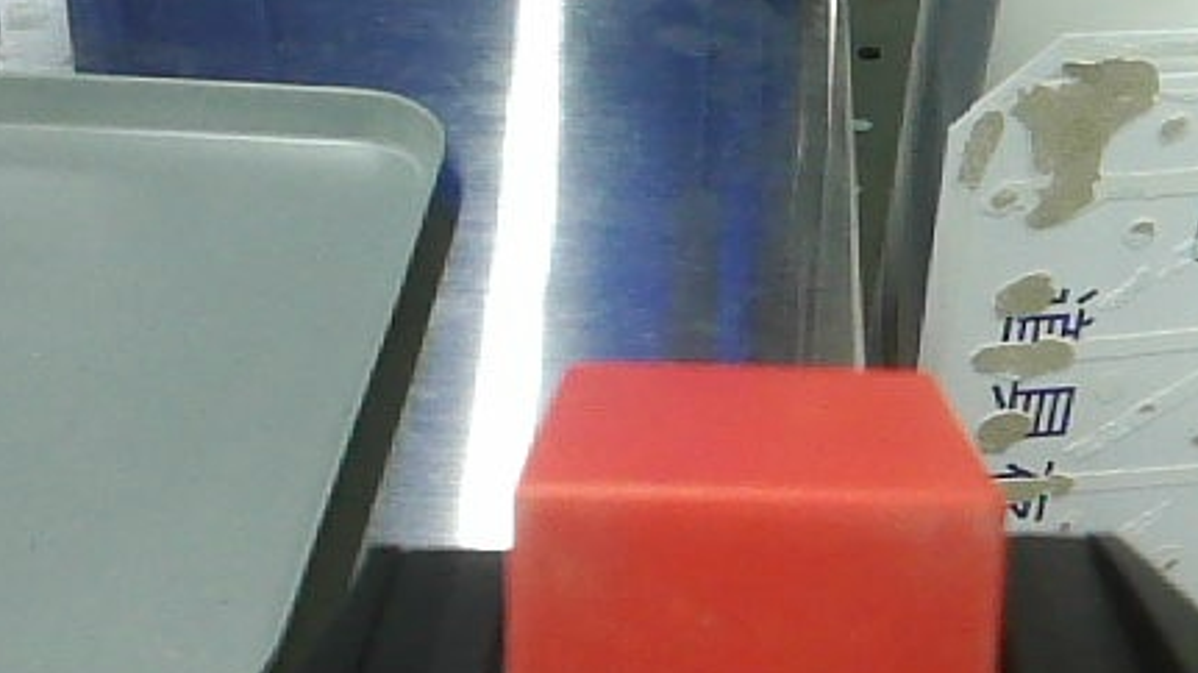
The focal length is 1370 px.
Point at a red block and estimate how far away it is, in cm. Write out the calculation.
Pixel: (760, 552)
Edge pixels: (506, 647), (995, 662)
Apparent span = √((995 − 506)² + (662 − 647)²) = 489 px
Actual span ≈ 3.2 cm
Distance = focal length × actual span / apparent span = 1370 × 3.2 / 489 = 9.0 cm
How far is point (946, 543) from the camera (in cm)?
8.9
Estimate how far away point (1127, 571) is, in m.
0.099
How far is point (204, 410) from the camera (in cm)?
35.9
